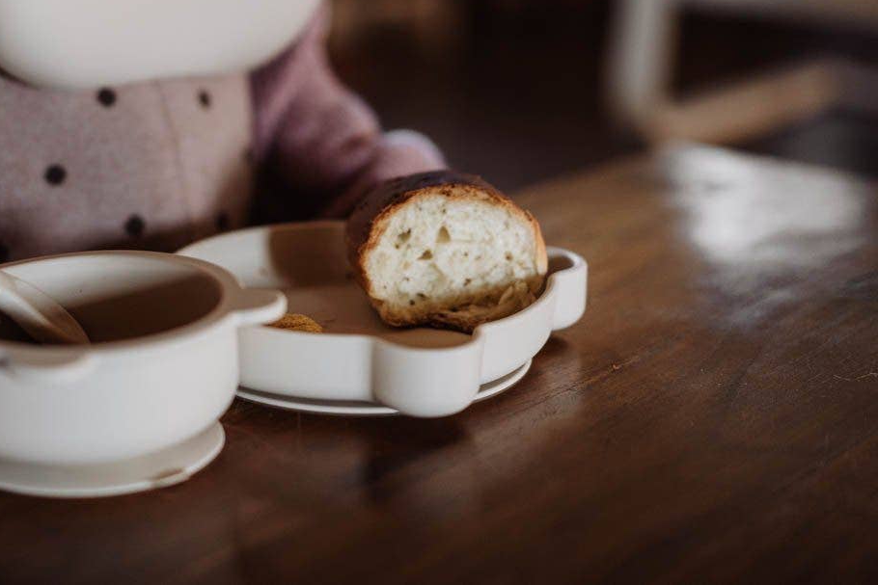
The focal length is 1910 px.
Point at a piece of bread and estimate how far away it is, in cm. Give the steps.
Pixel: (445, 252)
Edge pixels: (347, 235), (543, 266)
Apparent size = √((543 - 347)² + (266 - 235)²) = 198 px
Physical size ≈ 7.8 cm
Depth = focal length × physical size / apparent size = 1910 × 7.8 / 198 = 75.2 cm
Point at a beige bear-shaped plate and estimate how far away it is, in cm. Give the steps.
Pixel: (366, 335)
Edge pixels: (183, 252), (538, 350)
Apparent size = √((538 - 183)² + (350 - 252)²) = 368 px
Physical size ≈ 13.6 cm
Depth = focal length × physical size / apparent size = 1910 × 13.6 / 368 = 70.6 cm
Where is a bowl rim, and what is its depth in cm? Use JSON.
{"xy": [64, 354], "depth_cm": 61.1}
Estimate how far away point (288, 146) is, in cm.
93.6
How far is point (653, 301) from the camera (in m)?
0.829
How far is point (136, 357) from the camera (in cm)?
62.4
